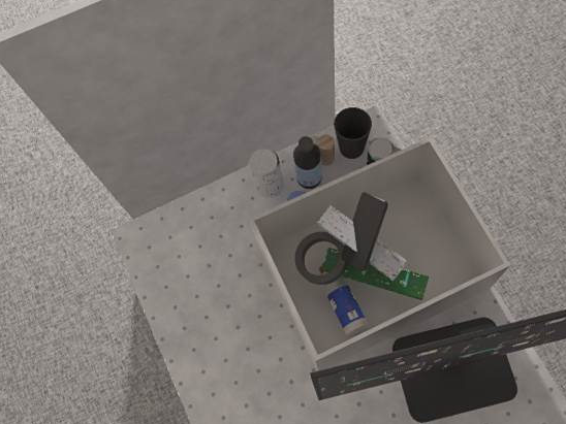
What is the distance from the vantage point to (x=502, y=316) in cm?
128.9

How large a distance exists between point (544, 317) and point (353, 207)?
1.960ft

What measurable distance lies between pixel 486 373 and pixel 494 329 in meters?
0.427

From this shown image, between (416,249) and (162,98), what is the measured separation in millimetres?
691

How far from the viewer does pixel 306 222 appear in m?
1.361

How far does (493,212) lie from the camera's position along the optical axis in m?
2.008

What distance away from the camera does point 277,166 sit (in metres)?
1.323

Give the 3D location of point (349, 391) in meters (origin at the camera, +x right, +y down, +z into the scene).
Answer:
(0.120, 0.325, 1.144)

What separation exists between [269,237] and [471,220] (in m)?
0.417

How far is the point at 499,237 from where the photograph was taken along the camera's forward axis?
77.77 inches

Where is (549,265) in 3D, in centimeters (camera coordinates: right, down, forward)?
(82.8, 16.7, 192.9)

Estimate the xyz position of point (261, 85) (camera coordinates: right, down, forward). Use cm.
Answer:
(-5.5, -33.0, 166.0)

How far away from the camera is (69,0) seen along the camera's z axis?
245.5 cm

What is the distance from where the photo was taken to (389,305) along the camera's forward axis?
1.314 meters

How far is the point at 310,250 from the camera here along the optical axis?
1.373m

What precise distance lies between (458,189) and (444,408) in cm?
42.8

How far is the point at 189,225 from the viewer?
1.421 meters
